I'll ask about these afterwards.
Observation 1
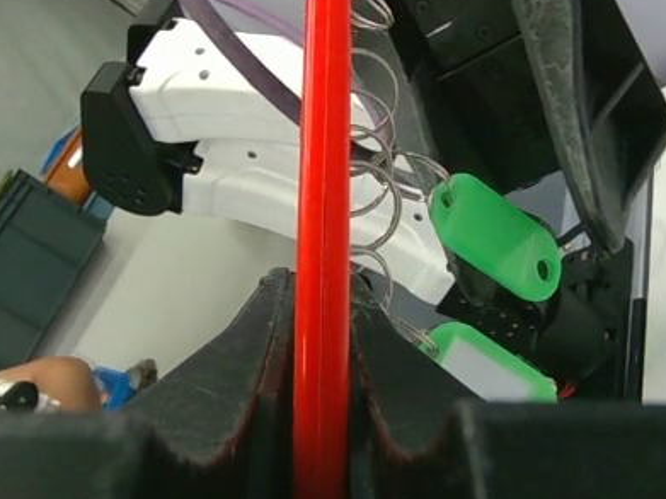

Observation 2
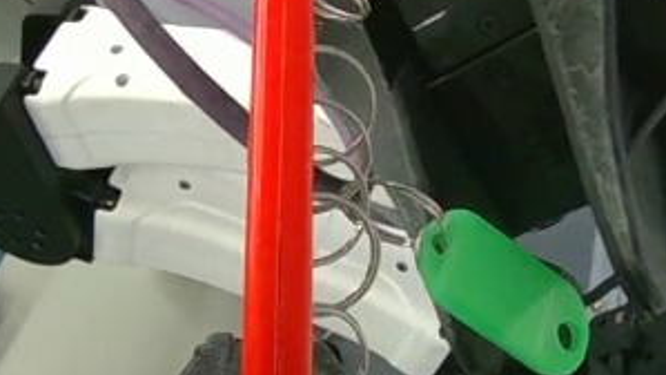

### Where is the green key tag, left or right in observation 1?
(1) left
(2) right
(2) right

